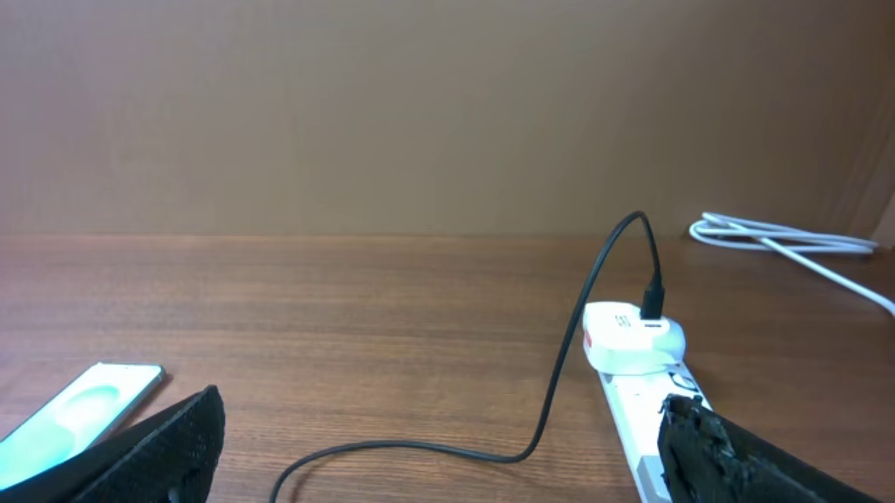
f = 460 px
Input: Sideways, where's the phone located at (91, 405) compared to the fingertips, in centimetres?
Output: 27.0 centimetres left, roughly.
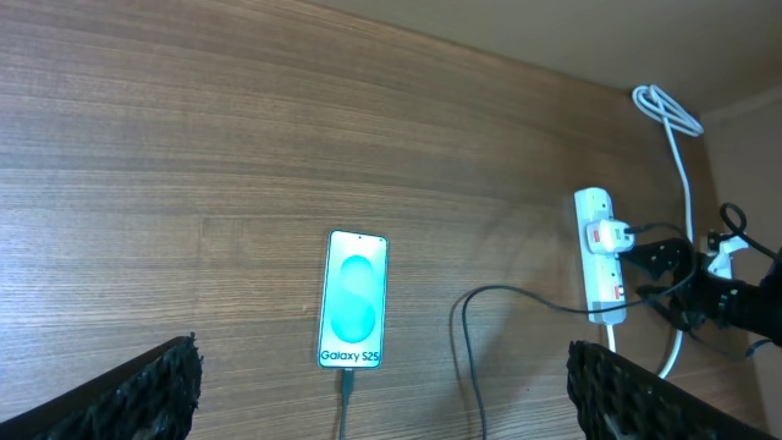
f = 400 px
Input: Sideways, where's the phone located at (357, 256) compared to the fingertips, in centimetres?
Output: 3.9 centimetres left, roughly.
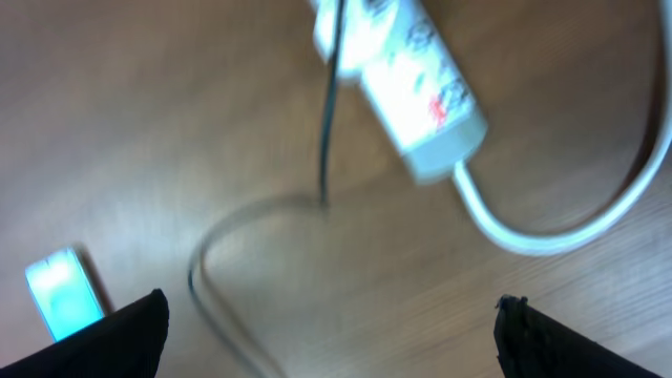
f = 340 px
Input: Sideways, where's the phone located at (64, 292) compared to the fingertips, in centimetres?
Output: 27.6 centimetres left, roughly.
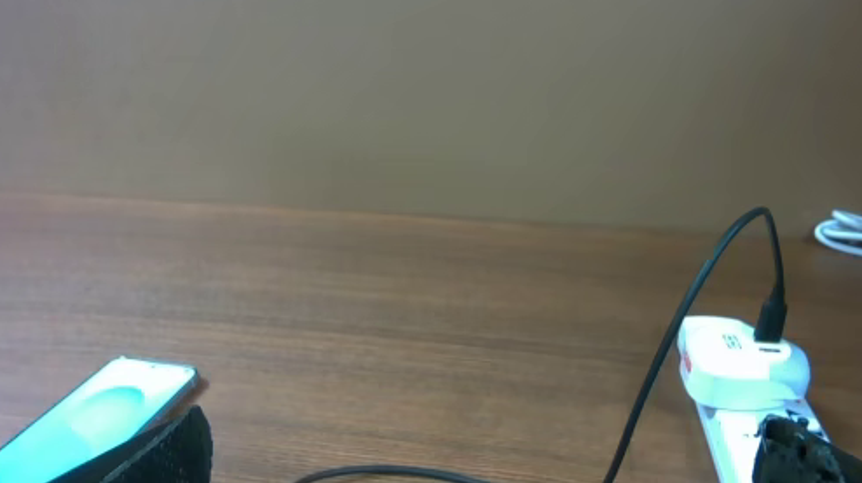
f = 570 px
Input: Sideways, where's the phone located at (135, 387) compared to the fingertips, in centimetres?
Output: 22.8 centimetres left, roughly.
